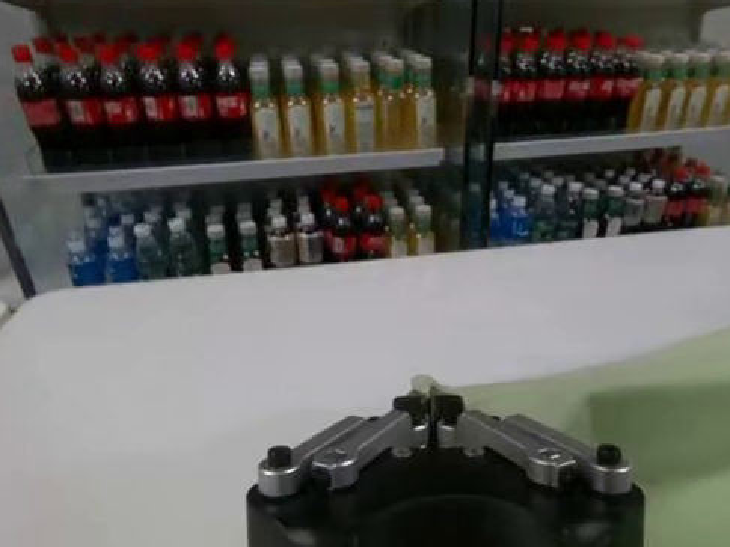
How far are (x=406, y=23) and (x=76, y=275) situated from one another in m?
1.003

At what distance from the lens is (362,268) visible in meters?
0.477

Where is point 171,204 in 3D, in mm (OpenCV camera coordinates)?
(-480, -172, 1272)

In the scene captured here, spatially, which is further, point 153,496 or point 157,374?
point 157,374

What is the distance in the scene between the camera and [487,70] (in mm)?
1021

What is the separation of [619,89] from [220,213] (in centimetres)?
103.9

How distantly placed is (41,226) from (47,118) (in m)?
0.229

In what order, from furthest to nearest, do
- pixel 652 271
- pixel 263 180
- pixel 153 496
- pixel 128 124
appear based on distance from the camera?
pixel 263 180 > pixel 128 124 > pixel 652 271 > pixel 153 496

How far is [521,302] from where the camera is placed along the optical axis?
41.7 cm

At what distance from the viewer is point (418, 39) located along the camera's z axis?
123.3cm

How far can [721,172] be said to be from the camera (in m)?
1.413

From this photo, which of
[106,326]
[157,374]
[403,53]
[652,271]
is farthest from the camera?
[403,53]

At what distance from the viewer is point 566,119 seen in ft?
4.032

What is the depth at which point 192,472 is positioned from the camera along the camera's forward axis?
275 millimetres

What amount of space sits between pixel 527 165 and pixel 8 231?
1.273 metres

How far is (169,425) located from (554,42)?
120.7cm

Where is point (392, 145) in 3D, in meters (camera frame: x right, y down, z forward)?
(0.067, -0.298, 1.165)

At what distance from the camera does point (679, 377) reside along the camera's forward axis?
0.313 metres

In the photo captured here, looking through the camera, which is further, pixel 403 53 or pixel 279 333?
pixel 403 53

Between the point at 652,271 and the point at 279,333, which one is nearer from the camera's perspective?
the point at 279,333

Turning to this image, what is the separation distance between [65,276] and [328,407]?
1.057 metres

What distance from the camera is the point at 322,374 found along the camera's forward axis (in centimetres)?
34.3

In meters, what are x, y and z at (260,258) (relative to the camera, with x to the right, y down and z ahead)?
(-0.248, -0.036, 1.209)
